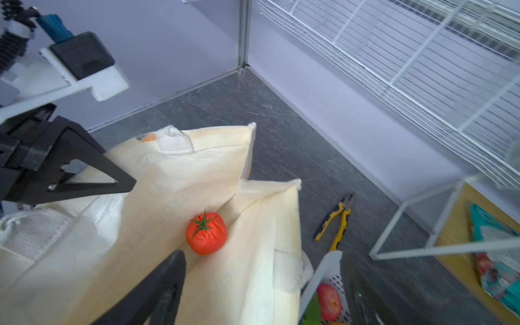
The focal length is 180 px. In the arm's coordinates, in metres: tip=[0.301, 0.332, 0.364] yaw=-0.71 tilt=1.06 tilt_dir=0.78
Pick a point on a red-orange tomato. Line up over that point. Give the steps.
Red-orange tomato: at (206, 231)
Going straight down, the gripper lands at: (238, 281)
Offset right in the picture ≈ -0.067 m
Offset up in the picture ≈ 0.070 m
Picture right, in the arm's axes = (cos(yaw), sin(yaw)) = (cos(-0.71), sin(-0.71)) = (0.758, -0.652)
Picture up, in the arm's axes = (-sin(yaw), cos(yaw)) = (0.652, 0.758)
Move = offset right × picture right + offset up × picture up = -0.067 × (0.758, -0.652) + 0.070 × (0.652, 0.758) = (-0.005, 0.097) m
Goal = tip + move = (0.301, 0.332) + (-0.005, 0.097) = (0.296, 0.429) m
Distance to move = √((-0.005)² + 0.097²) = 0.097 m
Lined up before moving (within 0.02 m)? 0.097 ≥ 0.02, so no
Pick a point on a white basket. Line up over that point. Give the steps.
White basket: at (329, 278)
Going straight down, the gripper lands at: (238, 281)
Offset right in the picture ≈ 0.188 m
Offset up in the picture ≈ 0.002 m
Picture right, in the arm's axes = (cos(yaw), sin(yaw)) = (cos(-0.71), sin(-0.71)) = (0.758, -0.652)
Picture up, in the arm's axes = (-sin(yaw), cos(yaw)) = (0.652, 0.758)
Move = offset right × picture right + offset up × picture up = 0.188 × (0.758, -0.652) + 0.002 × (0.652, 0.758) = (0.144, -0.121) m
Goal = tip + move = (0.301, 0.332) + (0.144, -0.121) = (0.445, 0.211) m
Distance to move = √(0.144² + (-0.121)²) = 0.188 m
Lined up before moving (within 0.02 m)? 0.188 ≥ 0.02, so no
